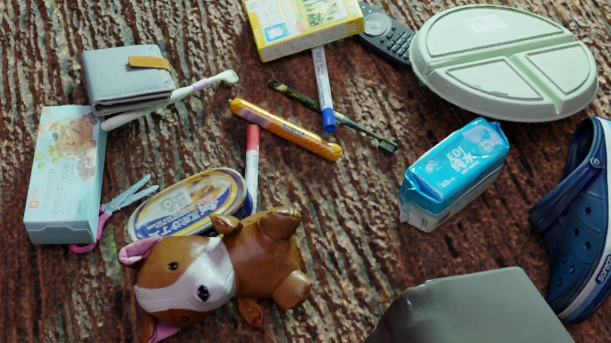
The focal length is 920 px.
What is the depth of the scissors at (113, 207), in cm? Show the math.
Opposite edges: (70, 250), (150, 177)
True span across the line of sight ≈ 13.0 cm
Apparent span = √((150 − 70)² + (250 − 177)²) = 108 px
Depth = focal length × true span ÷ apparent span = 920 × 13.0 ÷ 108 = 110.7 cm
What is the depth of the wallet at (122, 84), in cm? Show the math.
Opposite edges: (86, 90), (171, 72)
True span across the line of sight ≈ 10.7 cm
Apparent span = √((171 − 86)² + (90 − 72)²) = 87 px
Depth = focal length × true span ÷ apparent span = 920 × 10.7 ÷ 87 = 113.1 cm
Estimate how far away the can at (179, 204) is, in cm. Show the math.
Opposite edges: (128, 235), (244, 182)
True span across the line of sight ≈ 14.7 cm
Apparent span = √((244 − 128)² + (235 − 182)²) = 128 px
Depth = focal length × true span ÷ apparent span = 920 × 14.7 ÷ 128 = 105.7 cm
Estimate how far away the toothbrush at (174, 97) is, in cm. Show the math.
Opposite edges: (100, 126), (236, 74)
True span across the line of sight ≈ 17.9 cm
Apparent span = √((236 − 100)² + (126 − 74)²) = 146 px
Depth = focal length × true span ÷ apparent span = 920 × 17.9 ÷ 146 = 112.8 cm
